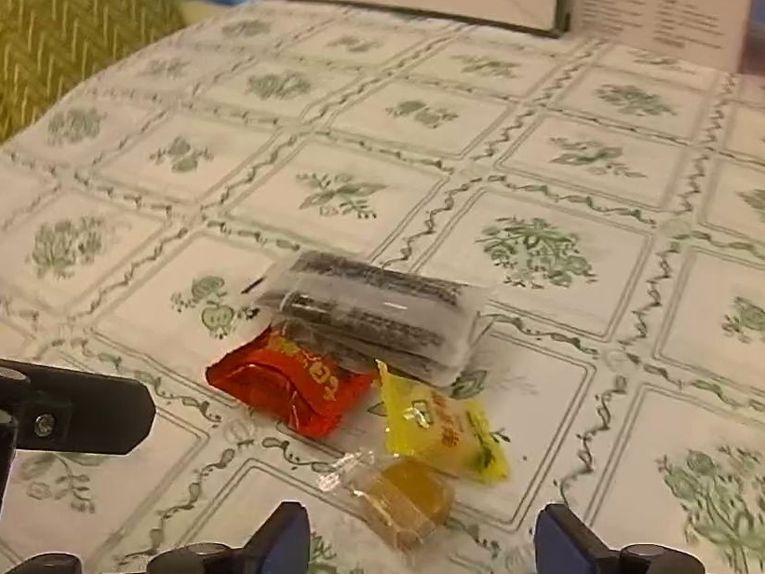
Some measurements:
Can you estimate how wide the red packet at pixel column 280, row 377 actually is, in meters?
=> 0.024
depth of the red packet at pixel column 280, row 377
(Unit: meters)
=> 0.216
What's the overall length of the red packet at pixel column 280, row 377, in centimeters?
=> 4.3
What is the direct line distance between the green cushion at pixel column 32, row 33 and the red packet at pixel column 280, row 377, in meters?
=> 1.068
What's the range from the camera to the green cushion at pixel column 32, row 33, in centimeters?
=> 93.0
